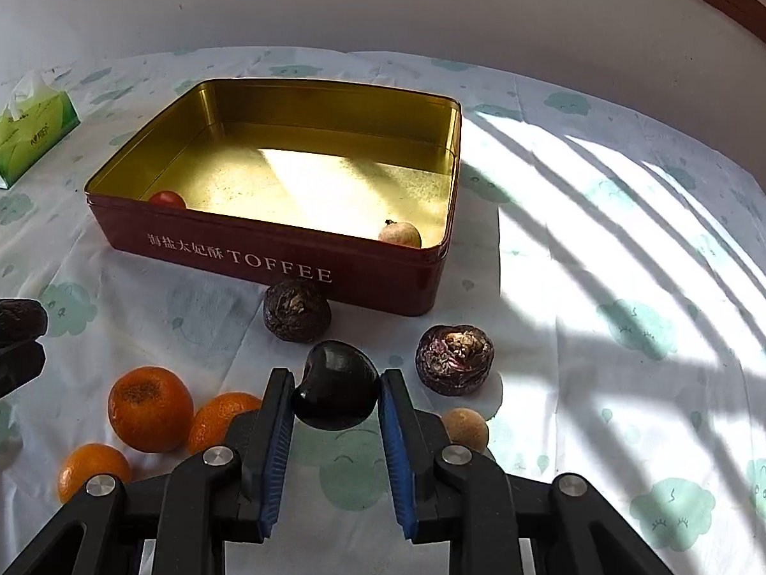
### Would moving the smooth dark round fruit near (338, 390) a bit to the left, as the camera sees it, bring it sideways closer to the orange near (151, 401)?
Yes

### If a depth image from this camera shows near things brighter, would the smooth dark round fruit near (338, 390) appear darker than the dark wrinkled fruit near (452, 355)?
No

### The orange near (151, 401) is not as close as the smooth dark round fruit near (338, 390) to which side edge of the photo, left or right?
Right

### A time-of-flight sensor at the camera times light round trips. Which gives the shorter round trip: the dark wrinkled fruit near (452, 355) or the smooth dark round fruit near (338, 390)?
The smooth dark round fruit

